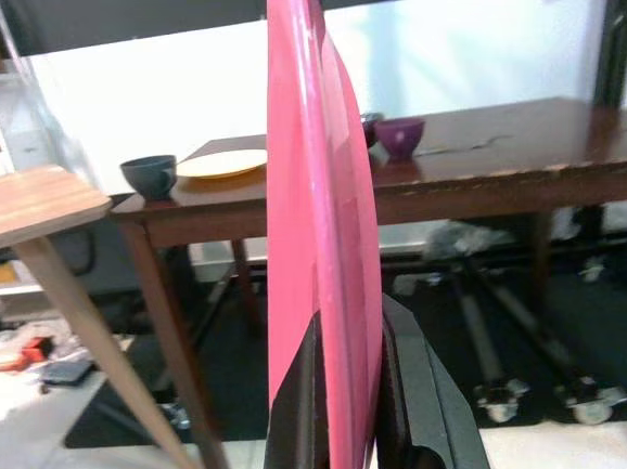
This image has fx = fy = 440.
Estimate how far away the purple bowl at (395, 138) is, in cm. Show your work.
Real span ≈ 7.4 cm
Opposite edges: (379, 138), (420, 138)
Apparent span = 420 - 379 = 41 px
Depth = focal length · real span / apparent span = 440 · 7.4 / 41 = 79.4 cm
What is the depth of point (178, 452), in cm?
92.2
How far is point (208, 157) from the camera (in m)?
0.955
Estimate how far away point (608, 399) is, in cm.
95.7
